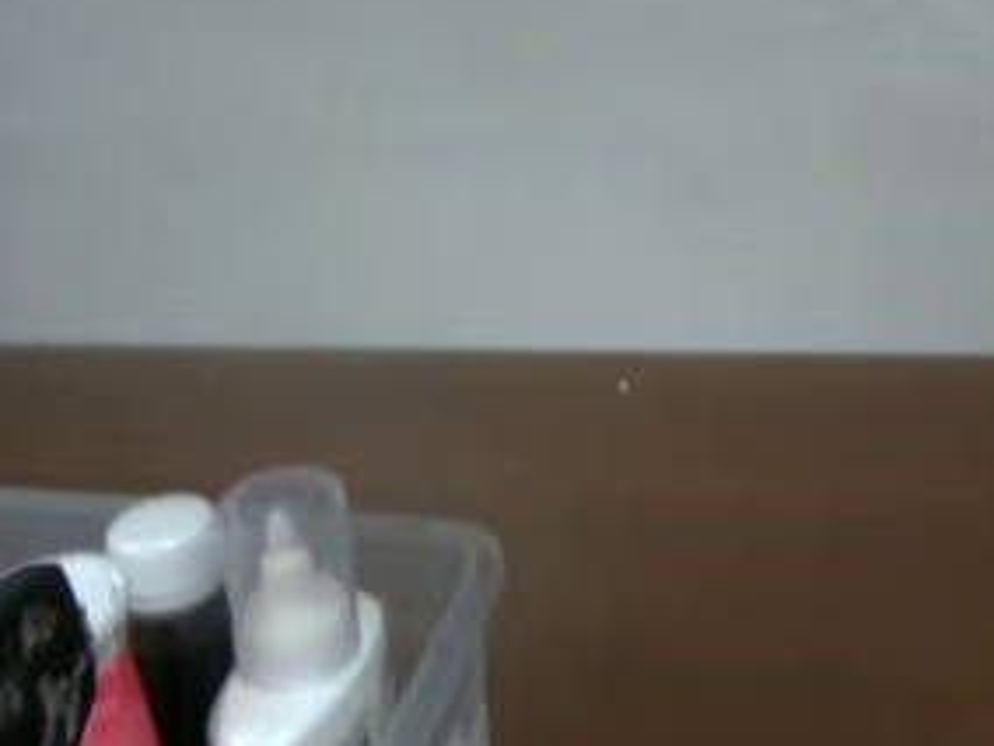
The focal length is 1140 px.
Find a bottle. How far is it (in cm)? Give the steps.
Location: (299, 702)
Opposite edges: (239, 656), (383, 656)
Size in pixels = 383 − 239 = 144 px
Physical size ≈ 3.6 cm
Distance from the camera = focal length × physical size ÷ size in pixels = 1140 × 3.6 ÷ 144 = 28.5 cm
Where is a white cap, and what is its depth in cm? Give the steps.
Location: (166, 551)
Opposite edges: (162, 495), (162, 611)
Size in pixels = 611 − 495 = 116 px
Physical size ≈ 3.1 cm
Distance from the camera = focal length × physical size ÷ size in pixels = 1140 × 3.1 ÷ 116 = 30.5 cm
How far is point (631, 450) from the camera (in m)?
0.564
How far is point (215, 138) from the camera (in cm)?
67.5
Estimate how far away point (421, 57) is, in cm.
64.1
